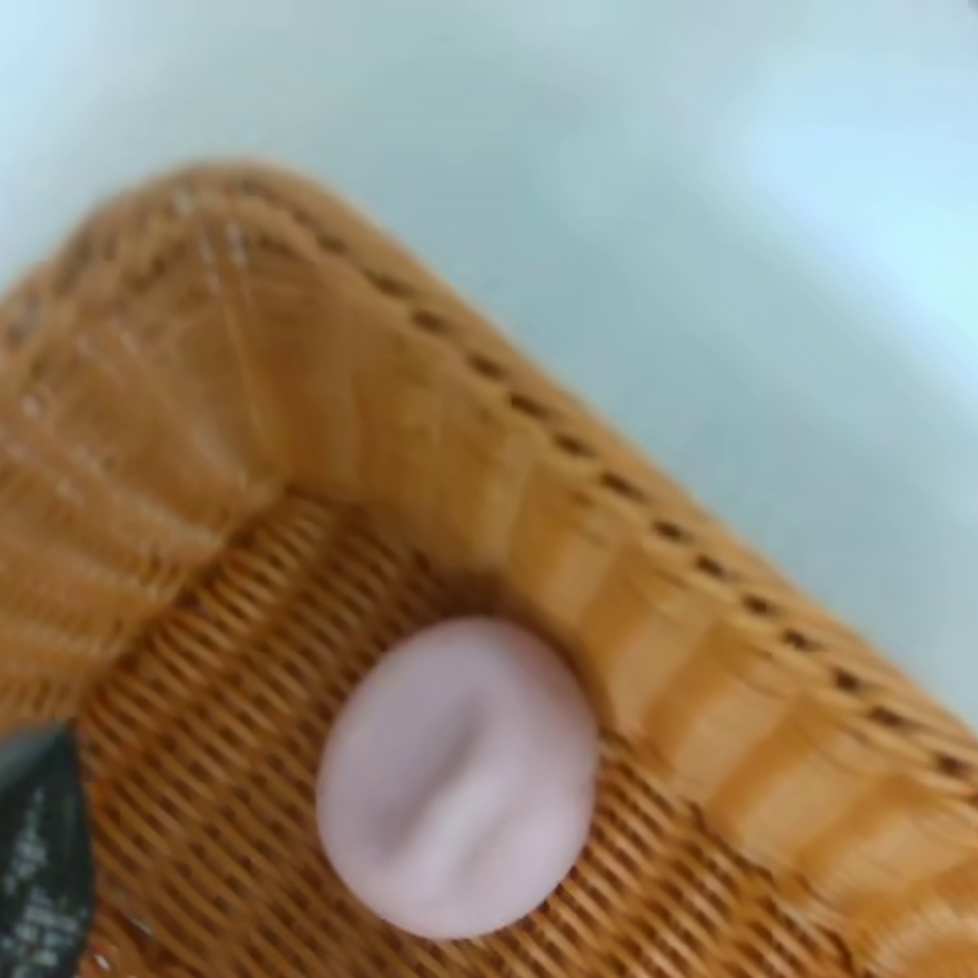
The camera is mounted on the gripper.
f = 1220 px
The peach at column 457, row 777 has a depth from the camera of 27.4 cm.
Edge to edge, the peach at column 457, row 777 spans 7.1 cm.
